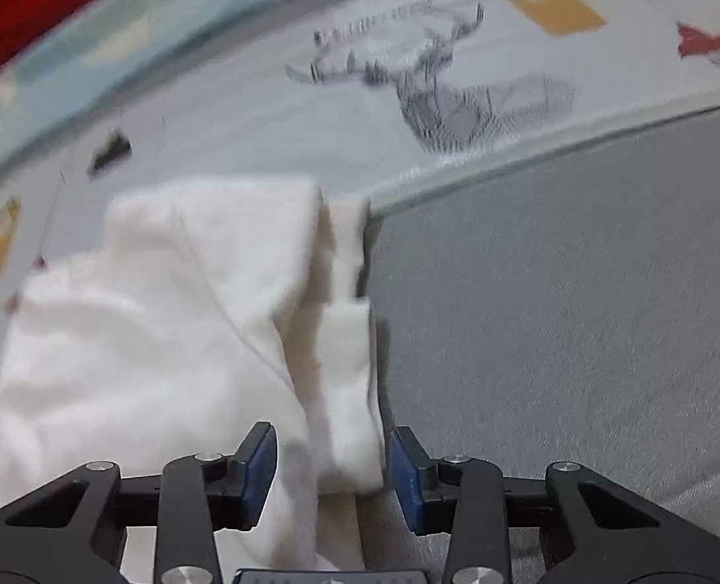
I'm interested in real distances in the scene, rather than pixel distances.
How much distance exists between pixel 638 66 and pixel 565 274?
8.19 inches

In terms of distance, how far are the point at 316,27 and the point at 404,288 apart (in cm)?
34.4

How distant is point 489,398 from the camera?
0.714 ft

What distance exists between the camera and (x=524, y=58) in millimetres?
342

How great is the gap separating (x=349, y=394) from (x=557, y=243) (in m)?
0.136

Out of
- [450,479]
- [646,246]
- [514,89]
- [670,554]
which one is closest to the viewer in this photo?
[670,554]

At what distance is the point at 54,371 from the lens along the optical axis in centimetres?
24.2

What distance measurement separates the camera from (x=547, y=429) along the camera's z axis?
0.661ft

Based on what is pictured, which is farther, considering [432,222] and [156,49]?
[156,49]

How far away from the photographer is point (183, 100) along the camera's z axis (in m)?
0.462

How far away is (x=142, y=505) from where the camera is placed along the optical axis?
8.3 cm

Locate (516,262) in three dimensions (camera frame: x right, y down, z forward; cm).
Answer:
(8.2, -1.6, 25.1)

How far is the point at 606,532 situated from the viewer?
2.49 inches

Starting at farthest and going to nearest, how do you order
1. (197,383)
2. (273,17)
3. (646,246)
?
(273,17)
(646,246)
(197,383)

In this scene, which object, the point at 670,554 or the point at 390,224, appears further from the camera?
the point at 390,224

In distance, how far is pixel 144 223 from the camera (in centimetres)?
27.1

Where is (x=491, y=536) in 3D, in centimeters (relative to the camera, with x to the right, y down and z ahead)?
(2.1, 3.7, 6.7)

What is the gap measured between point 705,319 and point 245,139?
13.69 inches

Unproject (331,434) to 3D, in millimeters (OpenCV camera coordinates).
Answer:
(-11, 58, 197)

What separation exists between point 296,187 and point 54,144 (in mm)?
454

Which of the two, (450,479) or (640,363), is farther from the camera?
(640,363)

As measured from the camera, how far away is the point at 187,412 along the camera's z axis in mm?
175

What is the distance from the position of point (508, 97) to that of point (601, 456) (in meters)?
0.247
